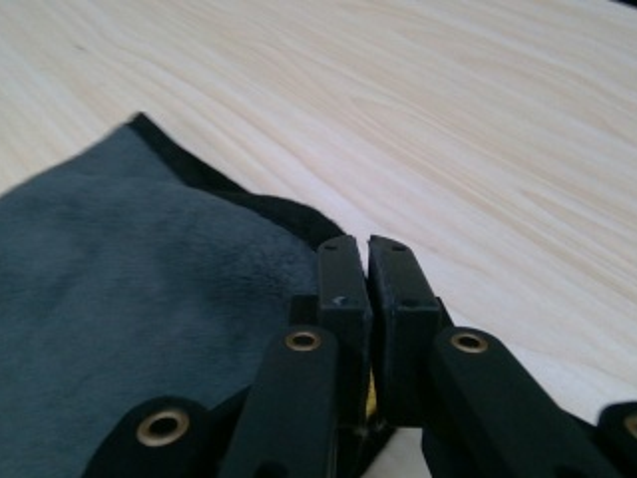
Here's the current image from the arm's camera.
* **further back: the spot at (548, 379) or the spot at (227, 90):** spot at (227, 90)
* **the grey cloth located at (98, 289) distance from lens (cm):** 17.2
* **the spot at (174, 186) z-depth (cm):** 19.4
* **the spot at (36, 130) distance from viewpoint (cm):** 23.4
